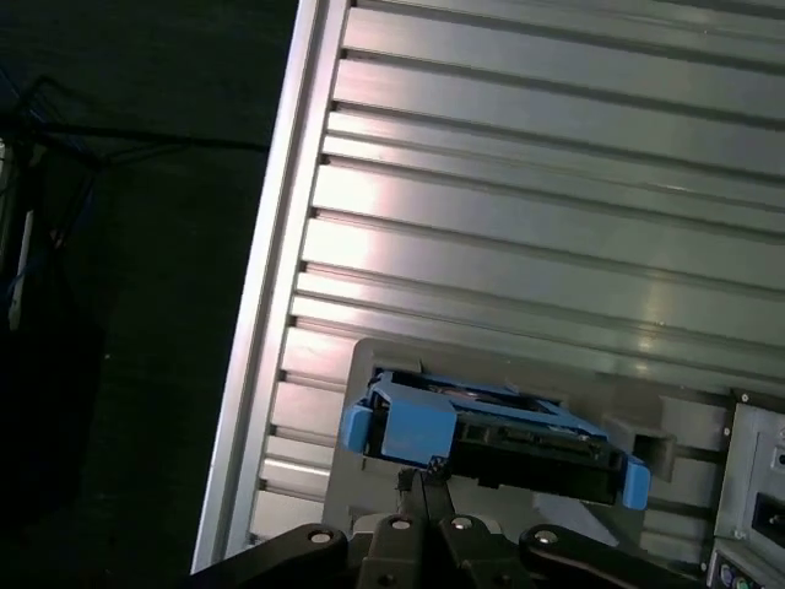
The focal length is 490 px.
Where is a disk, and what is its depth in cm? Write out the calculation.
Position in the image: (491, 436)
Opposite edges: (347, 409), (646, 467)
Apparent span = √((646 - 347)² + (467 - 409)²) = 305 px
True span ≈ 11.4 cm
Distance = focal length × true span / apparent span = 490 × 11.4 / 305 = 18.3 cm
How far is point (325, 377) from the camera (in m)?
0.349
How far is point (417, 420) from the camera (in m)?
0.187
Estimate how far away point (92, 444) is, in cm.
117.4
